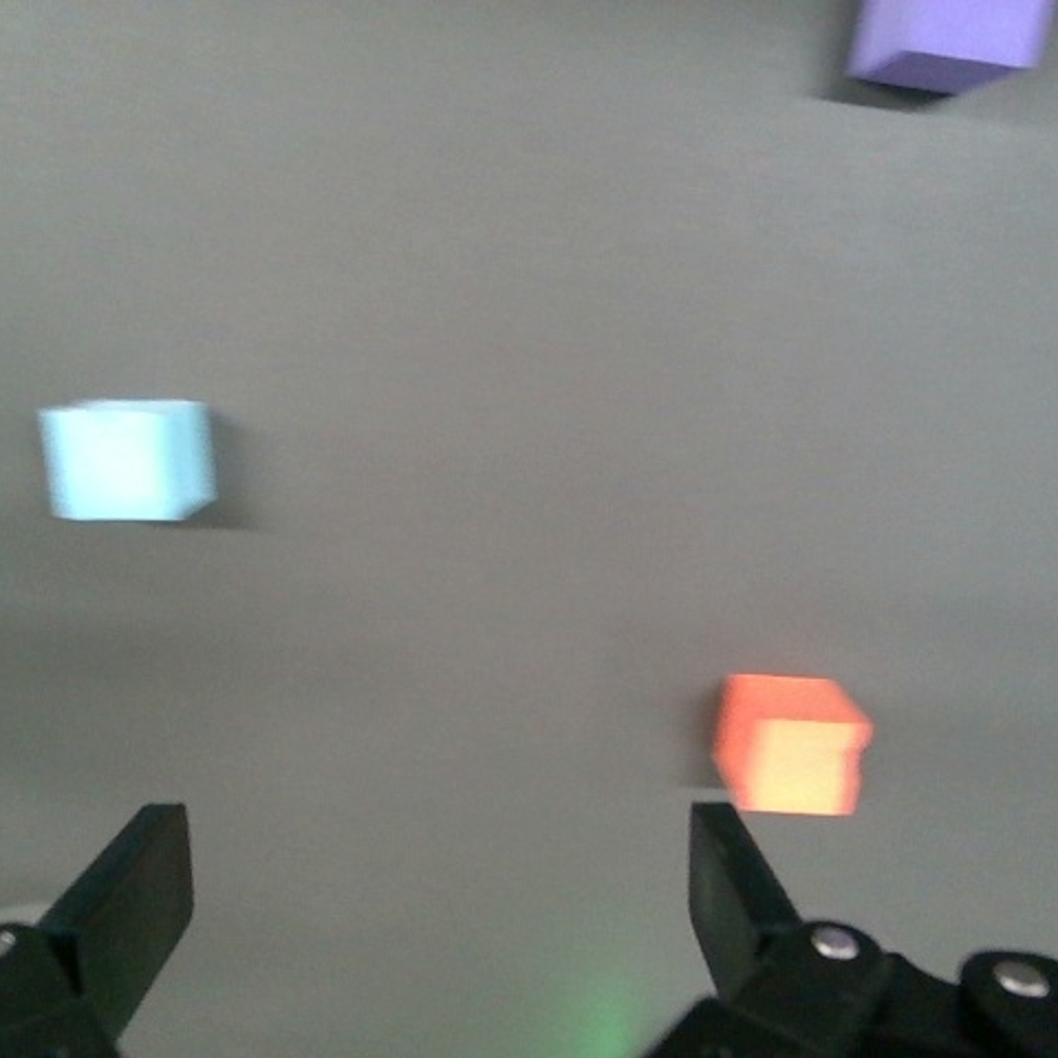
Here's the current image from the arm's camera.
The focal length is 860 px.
Input: I need the width of the orange block at (790, 739). Tell me briefly.
Output: 9.3 cm wide.
Input: What's the distance to the purple block at (937, 45) from the camera position? Tell me briefly.
Output: 40.2 cm or so.
Input: what is distance of the blue block at (128, 461) to the camera
Tell me briefly.
Output: Roughly 45.5 cm from the viewpoint.
Input: What's the range from the camera to the orange block at (790, 739)? Tell me briefly.
Output: Estimated at 50.0 cm.
